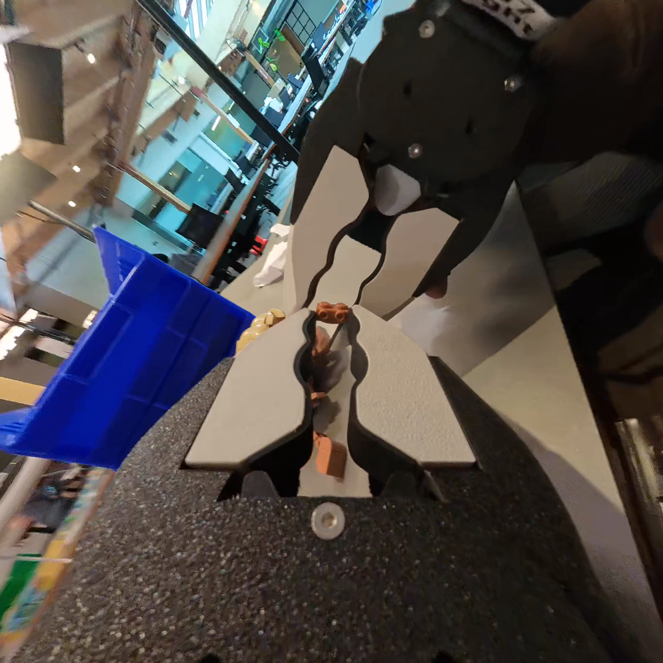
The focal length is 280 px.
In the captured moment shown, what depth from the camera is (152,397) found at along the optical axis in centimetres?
28.5

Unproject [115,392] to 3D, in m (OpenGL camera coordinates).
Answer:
(-0.210, -0.059, -0.270)

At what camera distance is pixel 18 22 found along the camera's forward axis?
303.2cm

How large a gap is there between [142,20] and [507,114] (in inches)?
285.44

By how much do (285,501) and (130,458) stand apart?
1.55 inches

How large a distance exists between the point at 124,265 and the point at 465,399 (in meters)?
0.408

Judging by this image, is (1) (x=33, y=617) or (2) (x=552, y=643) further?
(1) (x=33, y=617)

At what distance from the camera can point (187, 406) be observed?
0.077 m

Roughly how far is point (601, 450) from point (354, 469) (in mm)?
132

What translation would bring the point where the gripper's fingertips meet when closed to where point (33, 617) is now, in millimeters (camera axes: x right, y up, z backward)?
(-1176, -1140, -955)

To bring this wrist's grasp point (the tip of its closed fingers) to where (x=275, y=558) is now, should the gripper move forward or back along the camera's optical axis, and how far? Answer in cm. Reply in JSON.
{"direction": "back", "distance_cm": 9.9}

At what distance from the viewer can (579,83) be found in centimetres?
13.1

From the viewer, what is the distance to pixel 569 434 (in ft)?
0.395

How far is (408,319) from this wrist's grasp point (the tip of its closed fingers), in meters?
0.101

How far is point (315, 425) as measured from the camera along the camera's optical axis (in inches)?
9.59

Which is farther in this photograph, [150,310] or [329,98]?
[150,310]

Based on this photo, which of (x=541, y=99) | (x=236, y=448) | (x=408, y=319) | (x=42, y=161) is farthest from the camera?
(x=42, y=161)

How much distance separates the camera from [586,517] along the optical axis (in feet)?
0.346

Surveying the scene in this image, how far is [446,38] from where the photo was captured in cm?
10.9

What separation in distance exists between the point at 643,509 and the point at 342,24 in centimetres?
741.6

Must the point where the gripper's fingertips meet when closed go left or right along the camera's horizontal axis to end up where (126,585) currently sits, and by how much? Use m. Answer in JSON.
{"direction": "left", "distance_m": 0.031}

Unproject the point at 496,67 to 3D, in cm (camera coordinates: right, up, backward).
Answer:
(6.5, 10.4, -10.9)

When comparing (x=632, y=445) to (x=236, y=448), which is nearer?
(x=236, y=448)

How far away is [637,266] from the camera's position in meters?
0.142

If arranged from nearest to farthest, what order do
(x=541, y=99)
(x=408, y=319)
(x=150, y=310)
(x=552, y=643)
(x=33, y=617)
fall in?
(x=552, y=643) → (x=541, y=99) → (x=408, y=319) → (x=150, y=310) → (x=33, y=617)

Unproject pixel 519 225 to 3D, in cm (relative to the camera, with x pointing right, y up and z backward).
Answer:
(12.8, 7.3, -19.0)

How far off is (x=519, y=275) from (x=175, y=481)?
0.654 ft
